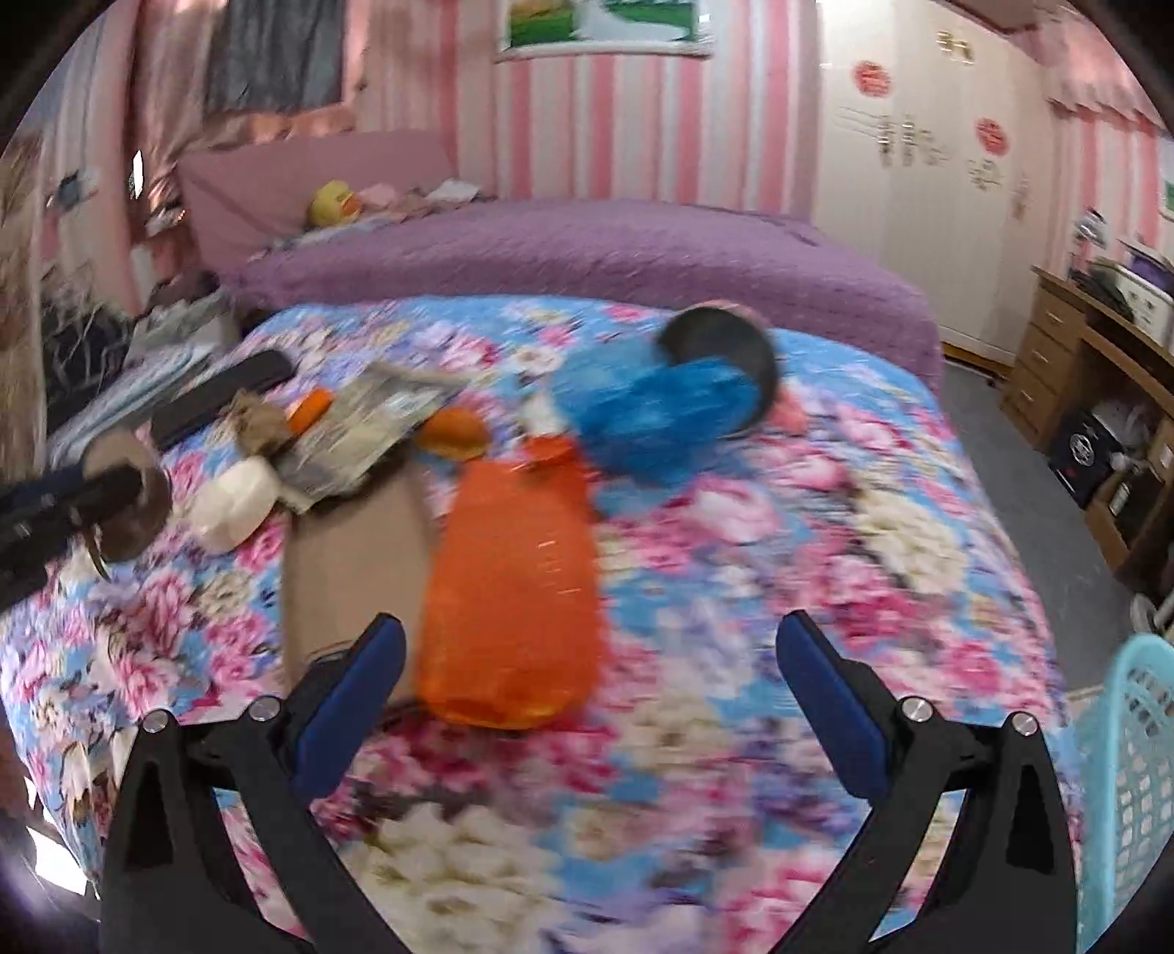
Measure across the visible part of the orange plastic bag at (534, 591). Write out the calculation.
Physical size ~ 6.4 cm
Opposite edges: (426, 595), (597, 589)
Size in pixels = sqrt((597 - 426)**2 + (595 - 589)**2) = 171 px
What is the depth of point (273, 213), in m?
1.251
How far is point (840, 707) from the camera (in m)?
0.071
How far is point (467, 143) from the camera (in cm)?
231.8
